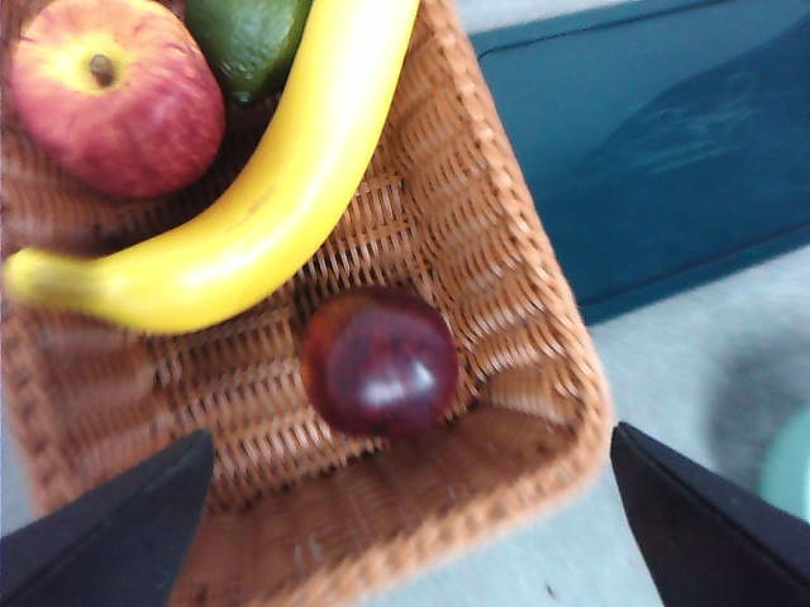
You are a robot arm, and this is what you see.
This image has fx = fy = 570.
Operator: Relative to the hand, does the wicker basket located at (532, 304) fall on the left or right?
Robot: Right
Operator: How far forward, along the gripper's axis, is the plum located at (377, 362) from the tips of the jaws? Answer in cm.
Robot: 7.7 cm
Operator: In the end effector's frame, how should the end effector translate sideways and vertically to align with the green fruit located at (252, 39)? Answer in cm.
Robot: 6.6 cm to the left, 8.9 cm up
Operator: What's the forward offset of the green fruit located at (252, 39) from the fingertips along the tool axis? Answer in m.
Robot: 0.149 m
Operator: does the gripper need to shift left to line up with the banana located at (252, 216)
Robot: Yep
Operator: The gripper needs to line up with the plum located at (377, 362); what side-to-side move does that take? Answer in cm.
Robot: 1.4 cm to the left
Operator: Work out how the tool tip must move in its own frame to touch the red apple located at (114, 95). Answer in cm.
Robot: 10.3 cm to the left, 6.9 cm up, 10.4 cm forward
